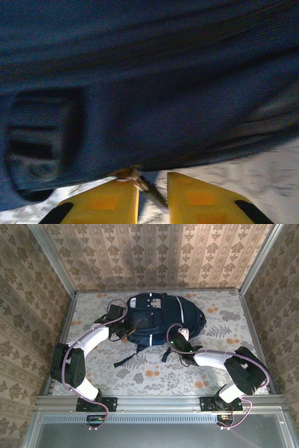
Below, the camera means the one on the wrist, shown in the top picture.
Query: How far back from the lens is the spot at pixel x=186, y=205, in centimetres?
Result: 6 centimetres
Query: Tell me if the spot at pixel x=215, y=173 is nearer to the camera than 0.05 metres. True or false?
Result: false
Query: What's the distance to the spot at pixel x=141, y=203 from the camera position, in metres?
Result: 0.13 metres
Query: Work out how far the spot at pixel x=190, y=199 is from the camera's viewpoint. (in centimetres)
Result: 7 centimetres
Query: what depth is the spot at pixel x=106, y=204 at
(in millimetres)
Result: 69 millimetres
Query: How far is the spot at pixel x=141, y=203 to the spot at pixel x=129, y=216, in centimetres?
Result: 7 centimetres
